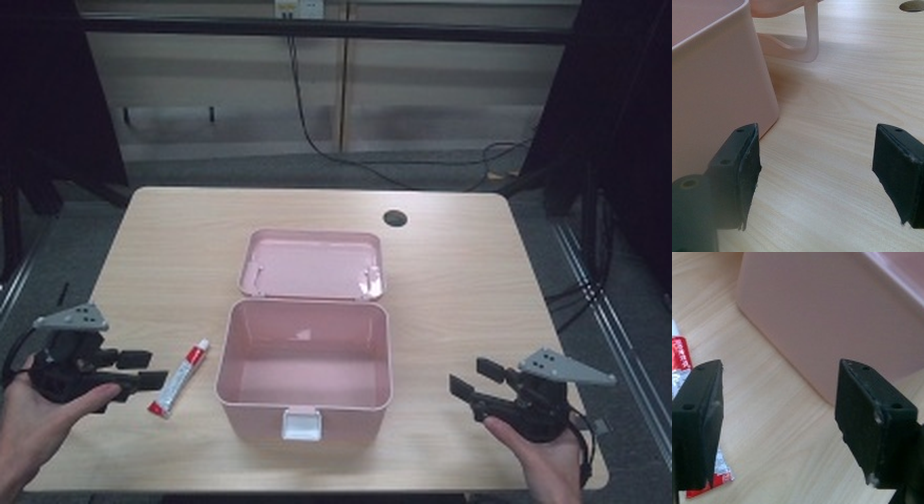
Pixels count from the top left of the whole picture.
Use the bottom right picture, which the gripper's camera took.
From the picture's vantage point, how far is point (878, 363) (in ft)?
0.608

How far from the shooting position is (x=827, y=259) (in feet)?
0.520

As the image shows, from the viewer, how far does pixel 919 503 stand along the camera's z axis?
7.3 centimetres

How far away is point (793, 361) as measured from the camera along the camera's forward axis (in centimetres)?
24.6

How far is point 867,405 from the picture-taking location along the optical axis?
0.271 feet

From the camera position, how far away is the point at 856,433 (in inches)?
3.56

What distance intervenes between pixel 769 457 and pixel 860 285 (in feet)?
0.440

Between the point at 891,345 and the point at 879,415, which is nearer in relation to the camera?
the point at 879,415

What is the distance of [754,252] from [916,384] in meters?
0.203

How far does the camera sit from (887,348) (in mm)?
172

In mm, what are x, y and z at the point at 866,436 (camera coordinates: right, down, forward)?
(18, 16, 85)

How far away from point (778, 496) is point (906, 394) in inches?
6.26

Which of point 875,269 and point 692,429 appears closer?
point 692,429

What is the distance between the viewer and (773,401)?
0.235 meters

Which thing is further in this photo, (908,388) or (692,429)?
(908,388)

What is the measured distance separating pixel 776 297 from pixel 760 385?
72 mm

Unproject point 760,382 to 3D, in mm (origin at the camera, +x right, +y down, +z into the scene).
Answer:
(-32, 4, 236)
